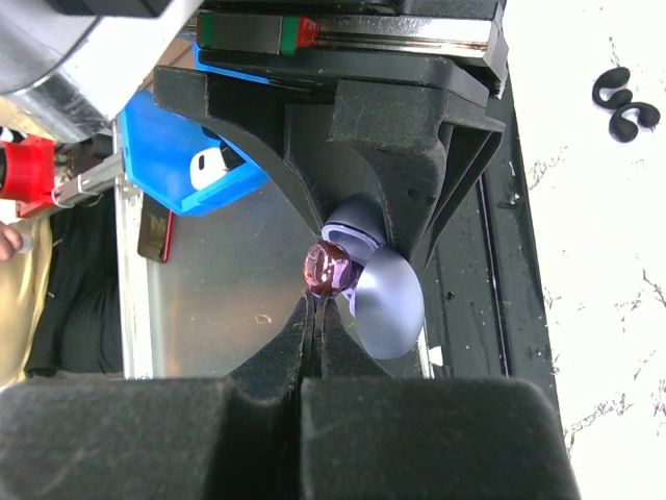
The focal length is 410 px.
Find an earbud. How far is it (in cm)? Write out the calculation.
Pixel: (616, 77)
Opposite edges: (609, 70), (613, 108)
Apparent size = √((613 - 609)² + (108 - 70)²) = 38 px
True size ≈ 2.6 cm
Depth = focal length × true size / apparent size = 410 × 2.6 / 38 = 28.1 cm
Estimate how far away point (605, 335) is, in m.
0.28
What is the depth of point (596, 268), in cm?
28.1
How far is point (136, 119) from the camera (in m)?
0.46
